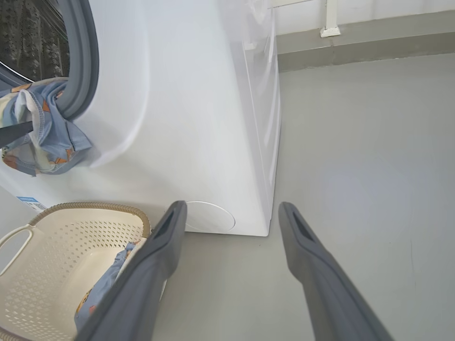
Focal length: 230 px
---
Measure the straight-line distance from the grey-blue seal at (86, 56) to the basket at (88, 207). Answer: 0.298 metres
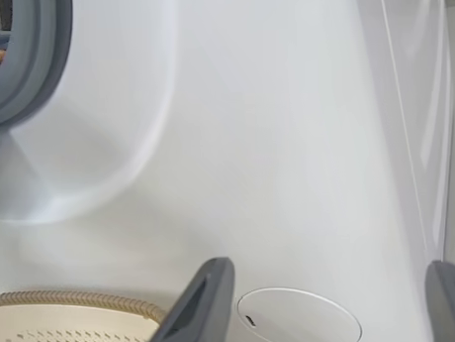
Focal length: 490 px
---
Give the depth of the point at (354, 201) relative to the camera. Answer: 0.278 metres
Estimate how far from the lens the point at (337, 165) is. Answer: 0.264 metres
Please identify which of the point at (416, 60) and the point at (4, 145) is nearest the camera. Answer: The point at (416, 60)
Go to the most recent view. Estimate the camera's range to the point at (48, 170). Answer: 0.391 metres
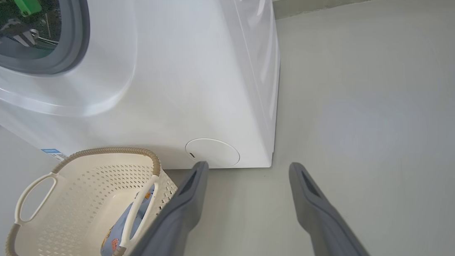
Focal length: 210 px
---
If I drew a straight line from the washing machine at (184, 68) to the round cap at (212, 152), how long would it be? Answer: 0.188 metres
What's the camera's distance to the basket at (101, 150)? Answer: 0.435 metres
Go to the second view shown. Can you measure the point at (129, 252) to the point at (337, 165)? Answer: 0.206 metres
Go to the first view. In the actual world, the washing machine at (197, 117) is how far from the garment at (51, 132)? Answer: 0.214 metres
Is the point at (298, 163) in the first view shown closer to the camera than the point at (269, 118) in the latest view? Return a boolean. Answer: False
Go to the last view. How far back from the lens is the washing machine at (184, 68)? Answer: 0.253 metres
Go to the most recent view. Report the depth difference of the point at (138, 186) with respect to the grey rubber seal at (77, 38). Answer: 0.244 metres
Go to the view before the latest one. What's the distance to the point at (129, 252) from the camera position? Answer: 0.401 metres
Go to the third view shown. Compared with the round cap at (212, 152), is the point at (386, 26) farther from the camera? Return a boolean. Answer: True
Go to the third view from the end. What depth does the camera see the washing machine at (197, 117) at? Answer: 0.258 metres
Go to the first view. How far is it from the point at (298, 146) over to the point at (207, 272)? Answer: 0.379 metres
